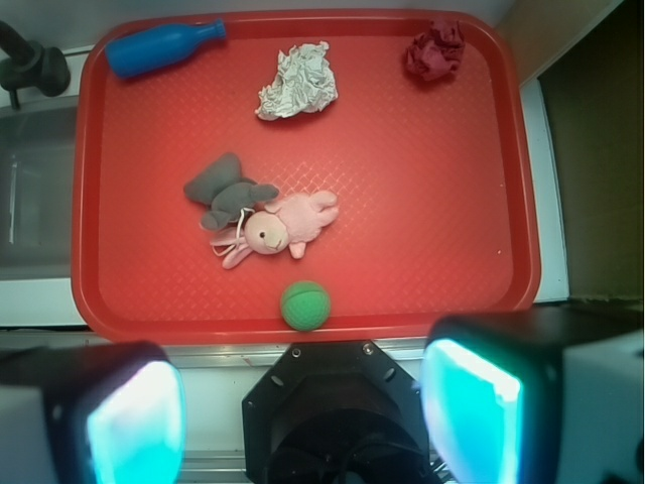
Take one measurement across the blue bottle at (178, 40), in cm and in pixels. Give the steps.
Actual size ≈ 11.4 cm
Endpoints: (109, 63), (225, 26)
Size in pixels = √((225 − 109)² + (63 − 26)²) = 122 px
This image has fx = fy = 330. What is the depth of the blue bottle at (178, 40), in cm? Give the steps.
Distance = focal length × actual size / size in pixels = 330 × 11.4 / 122 = 30.8 cm
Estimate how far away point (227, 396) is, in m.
0.299
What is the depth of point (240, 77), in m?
0.315
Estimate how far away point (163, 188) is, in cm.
30.5
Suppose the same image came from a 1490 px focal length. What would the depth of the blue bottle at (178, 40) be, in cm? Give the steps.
Distance = focal length × actual size / size in pixels = 1490 × 11.4 / 122 = 139.2 cm
